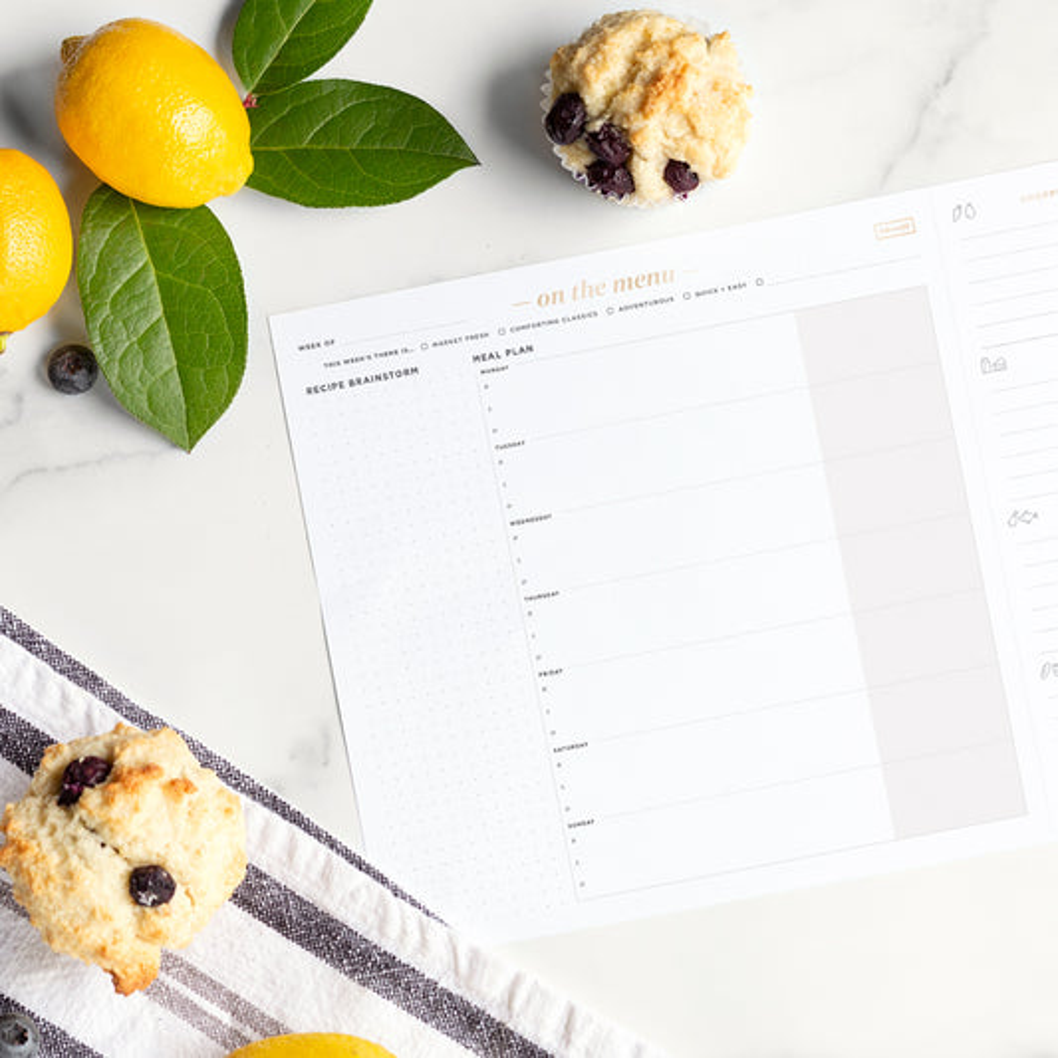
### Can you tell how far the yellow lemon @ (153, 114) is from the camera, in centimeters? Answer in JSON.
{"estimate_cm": 61.4}

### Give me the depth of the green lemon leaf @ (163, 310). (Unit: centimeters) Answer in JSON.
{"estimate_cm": 65.2}

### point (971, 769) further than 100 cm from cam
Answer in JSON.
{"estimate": false}

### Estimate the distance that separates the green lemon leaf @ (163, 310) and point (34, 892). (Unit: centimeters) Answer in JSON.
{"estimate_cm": 19.7}

